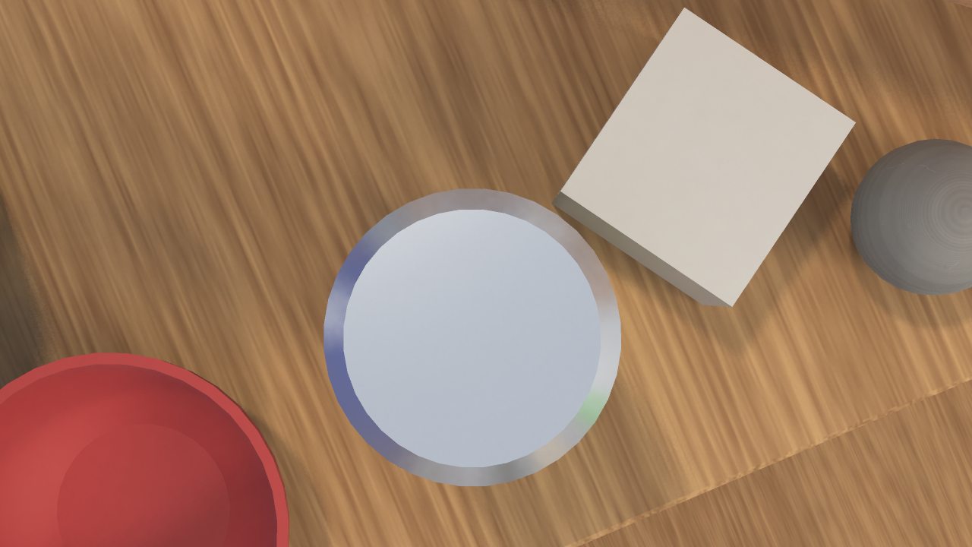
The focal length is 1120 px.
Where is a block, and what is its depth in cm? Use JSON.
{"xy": [703, 162], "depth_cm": 29.0}
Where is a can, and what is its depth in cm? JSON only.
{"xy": [472, 337], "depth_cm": 19.5}
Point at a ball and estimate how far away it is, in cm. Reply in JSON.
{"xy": [918, 217], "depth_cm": 28.9}
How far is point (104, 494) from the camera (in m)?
0.32
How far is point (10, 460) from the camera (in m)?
0.31
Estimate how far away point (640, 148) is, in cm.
29.0
